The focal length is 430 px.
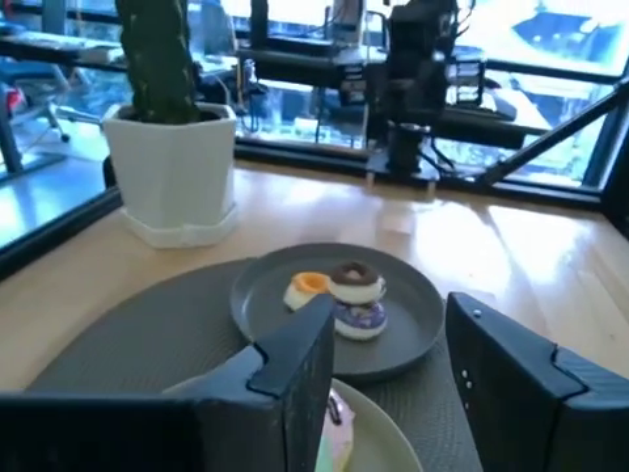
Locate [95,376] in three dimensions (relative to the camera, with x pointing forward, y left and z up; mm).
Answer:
(318, 157, -102)

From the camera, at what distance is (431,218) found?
61.6cm

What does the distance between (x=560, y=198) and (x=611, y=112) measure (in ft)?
0.53

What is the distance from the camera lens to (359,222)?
1.918 ft

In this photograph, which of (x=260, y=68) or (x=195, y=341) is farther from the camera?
(x=260, y=68)

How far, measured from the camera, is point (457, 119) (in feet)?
3.20

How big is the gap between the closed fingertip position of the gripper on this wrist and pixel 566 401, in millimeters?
55

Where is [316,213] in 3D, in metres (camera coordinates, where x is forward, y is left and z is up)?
(0.600, -0.004, 0.032)

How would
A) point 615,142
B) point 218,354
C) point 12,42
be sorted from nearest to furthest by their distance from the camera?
point 218,354 → point 615,142 → point 12,42

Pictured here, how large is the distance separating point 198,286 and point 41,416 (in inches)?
15.83

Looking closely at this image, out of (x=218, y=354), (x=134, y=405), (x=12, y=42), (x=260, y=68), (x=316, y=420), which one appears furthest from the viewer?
(x=12, y=42)

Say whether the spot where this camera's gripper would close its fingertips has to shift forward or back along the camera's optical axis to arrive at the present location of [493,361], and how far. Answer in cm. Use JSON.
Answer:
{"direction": "back", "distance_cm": 3.2}

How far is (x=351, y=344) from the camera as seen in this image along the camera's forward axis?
1.183ft

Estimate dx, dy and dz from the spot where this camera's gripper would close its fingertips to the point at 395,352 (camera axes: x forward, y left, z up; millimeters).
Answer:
(246, -48, -78)

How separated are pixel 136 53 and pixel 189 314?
0.827 feet

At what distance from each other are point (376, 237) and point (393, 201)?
0.14m

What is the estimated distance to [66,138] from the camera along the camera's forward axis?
3.43m

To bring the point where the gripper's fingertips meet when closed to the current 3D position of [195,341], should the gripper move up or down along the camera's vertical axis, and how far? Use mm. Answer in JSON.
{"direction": "down", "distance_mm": 66}

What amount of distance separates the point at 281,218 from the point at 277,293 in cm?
17.8

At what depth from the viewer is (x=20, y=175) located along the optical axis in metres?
2.75

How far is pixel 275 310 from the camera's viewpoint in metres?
0.40

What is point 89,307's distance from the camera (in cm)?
39.0

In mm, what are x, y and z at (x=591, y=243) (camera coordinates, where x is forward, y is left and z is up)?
(580, -404, -10)

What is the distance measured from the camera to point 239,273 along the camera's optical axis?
416 mm

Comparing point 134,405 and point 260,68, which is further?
point 260,68

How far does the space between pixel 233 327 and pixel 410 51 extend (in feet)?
1.25

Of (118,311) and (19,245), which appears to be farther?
(19,245)
